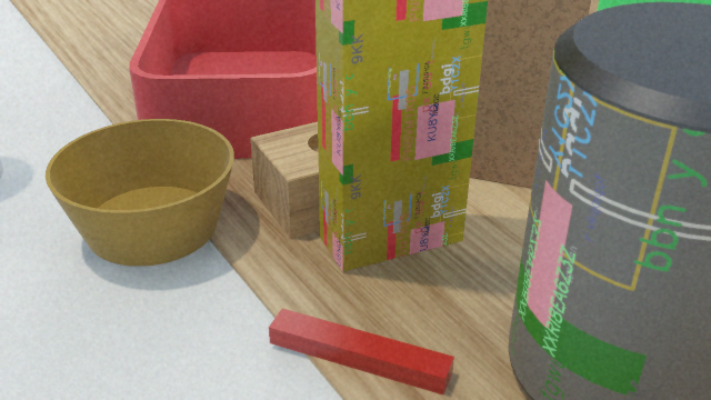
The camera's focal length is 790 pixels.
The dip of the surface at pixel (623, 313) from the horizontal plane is 90°.
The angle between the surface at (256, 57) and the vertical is 89°.
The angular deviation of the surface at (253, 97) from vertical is 0°.
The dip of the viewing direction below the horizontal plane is 33°.
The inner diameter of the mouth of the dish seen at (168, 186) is 6.7 cm.
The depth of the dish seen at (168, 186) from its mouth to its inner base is 2.7 cm.
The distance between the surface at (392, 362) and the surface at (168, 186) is 14.1 cm.
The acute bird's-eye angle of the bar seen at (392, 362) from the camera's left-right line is 22°.
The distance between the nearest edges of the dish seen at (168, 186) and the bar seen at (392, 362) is 5.0 cm.
